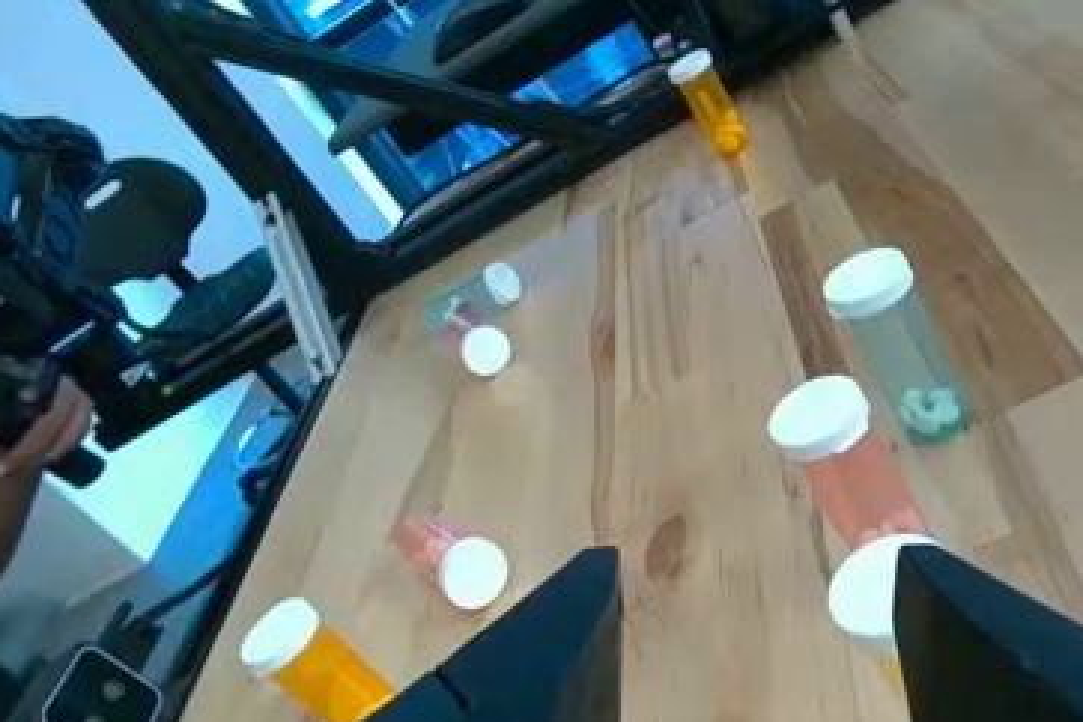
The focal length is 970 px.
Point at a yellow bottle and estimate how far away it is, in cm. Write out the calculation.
Pixel: (693, 73)
Edges: (686, 55), (735, 154)
Size in the image = sqrt((735 - 686)^2 + (154 - 55)^2) = 110 px
Real size: about 6.5 cm
Depth = focal length * real size / size in the image = 970 * 6.5 / 110 = 57.3 cm
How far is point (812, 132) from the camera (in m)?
0.557
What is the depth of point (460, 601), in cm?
36.5
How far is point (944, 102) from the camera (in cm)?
49.4
